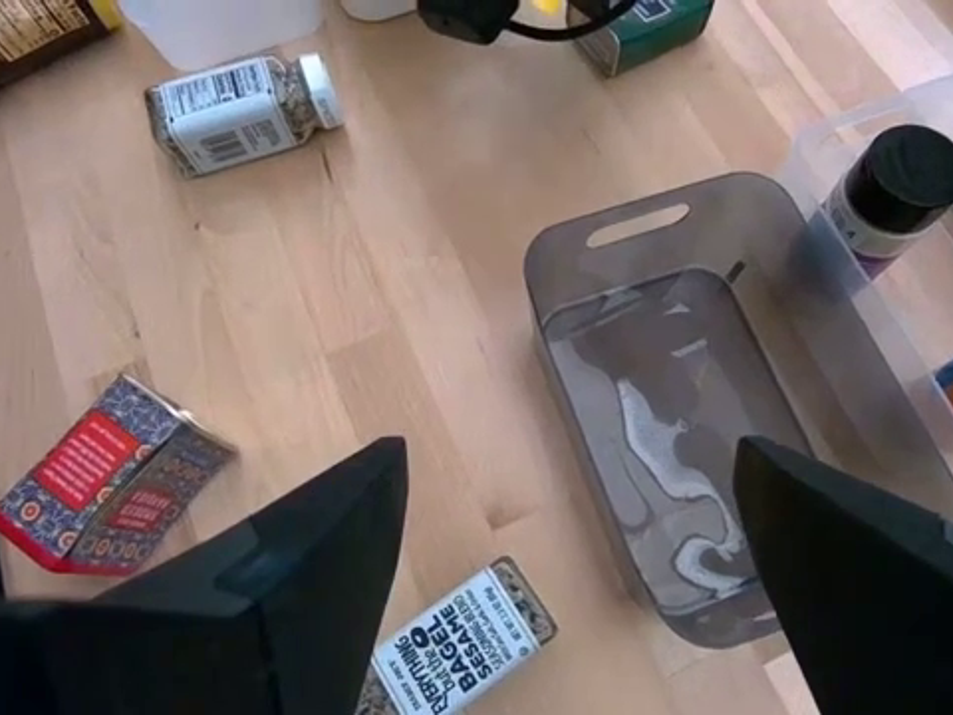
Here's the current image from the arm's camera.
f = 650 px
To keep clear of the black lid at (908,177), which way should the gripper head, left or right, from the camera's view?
Left
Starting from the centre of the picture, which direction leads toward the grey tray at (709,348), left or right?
Right
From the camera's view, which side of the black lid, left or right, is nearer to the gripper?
Left
